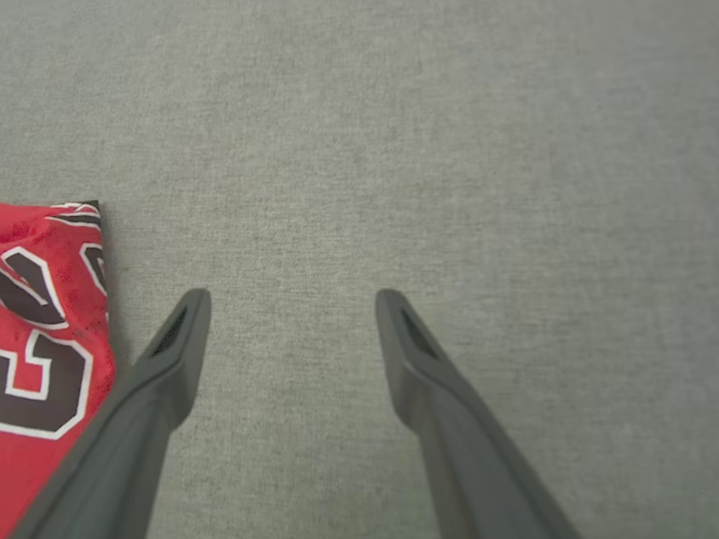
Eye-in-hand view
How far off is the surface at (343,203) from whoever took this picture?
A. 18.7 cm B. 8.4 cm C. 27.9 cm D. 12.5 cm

A.

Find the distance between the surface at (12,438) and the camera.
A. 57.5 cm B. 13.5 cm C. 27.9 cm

B.

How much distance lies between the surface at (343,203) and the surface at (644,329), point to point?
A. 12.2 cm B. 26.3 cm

A.

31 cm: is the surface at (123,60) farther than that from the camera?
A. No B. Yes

A.

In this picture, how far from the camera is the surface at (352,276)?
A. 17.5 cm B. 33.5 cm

A.

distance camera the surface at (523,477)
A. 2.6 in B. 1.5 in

A.

